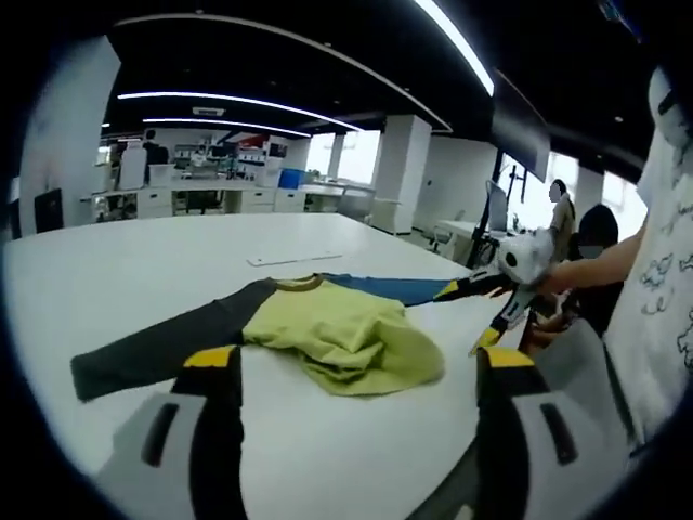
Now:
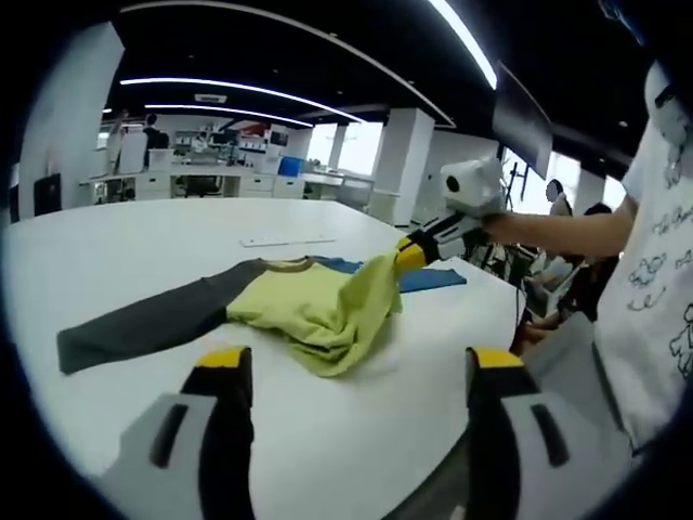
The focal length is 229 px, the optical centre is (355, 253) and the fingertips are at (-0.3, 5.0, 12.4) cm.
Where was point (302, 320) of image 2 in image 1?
[317, 339]
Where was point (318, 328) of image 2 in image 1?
[333, 348]
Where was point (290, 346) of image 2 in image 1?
[305, 366]
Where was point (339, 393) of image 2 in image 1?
[353, 411]
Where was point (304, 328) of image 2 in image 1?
[320, 348]
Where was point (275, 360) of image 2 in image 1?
[290, 379]
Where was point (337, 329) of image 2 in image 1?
[350, 348]
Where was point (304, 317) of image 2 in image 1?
[318, 337]
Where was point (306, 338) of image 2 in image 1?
[323, 358]
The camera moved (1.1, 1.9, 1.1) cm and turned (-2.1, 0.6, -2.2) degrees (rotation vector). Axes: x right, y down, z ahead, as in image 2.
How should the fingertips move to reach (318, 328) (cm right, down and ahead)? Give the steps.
In image 1: (333, 348)
Lens distortion: small
Corrected for the turn = (333, 348) rotated by (2.1, -0.6, 2.2) degrees = (327, 337)
Parallax in x = 327 - 318 = 9 px, too small to triangulate
Depth ~ 28.4 cm
Right of the camera ~ -4.8 cm
Down from the camera ~ 9.9 cm
Offset = (right, down, depth) - fingertips = (-4.8, 9.9, 28.4) - (-0.3, 5.0, 12.4) = (-4.5, 4.9, 16.0) cm
Would the fingertips close on that exact spot? no
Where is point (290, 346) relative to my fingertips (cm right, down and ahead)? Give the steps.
In image 1: (305, 366)
Lens distortion: small
Corrected for the turn = (305, 366) rotated by (2.1, -0.6, 2.2) degrees = (299, 354)
Parallax in x = 299 - 290 = 9 px, too small to triangulate
Depth ~ 27.6 cm
Right of the camera ~ -8.7 cm
Down from the camera ~ 12.4 cm
Offset = (right, down, depth) - fingertips = (-8.7, 12.4, 27.6) - (-0.3, 5.0, 12.4) = (-8.4, 7.4, 15.2) cm
Would the fingertips close on that exact spot? no
